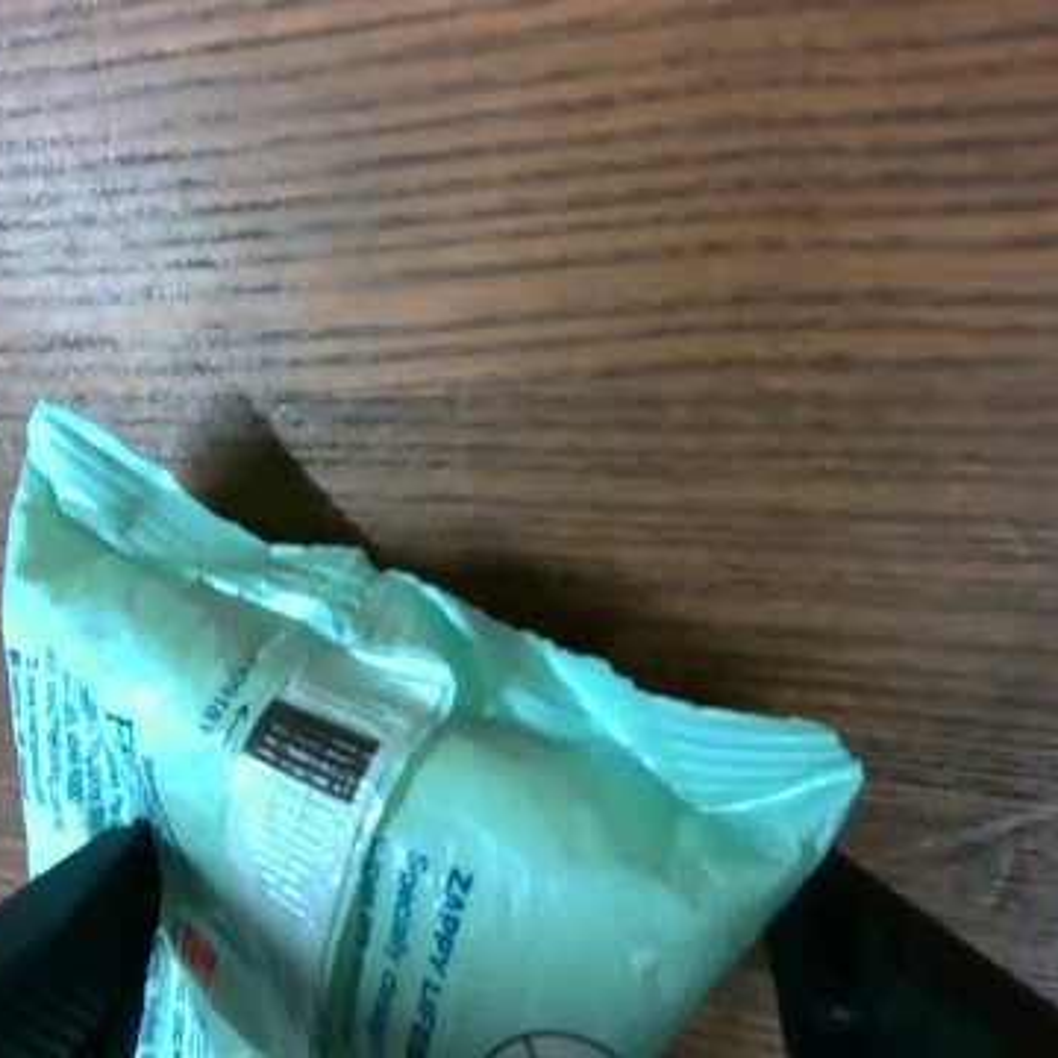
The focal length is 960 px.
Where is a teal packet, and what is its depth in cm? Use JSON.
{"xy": [489, 847], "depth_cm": 7.4}
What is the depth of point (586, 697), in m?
0.083
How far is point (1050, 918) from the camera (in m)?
0.091
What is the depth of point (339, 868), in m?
0.077
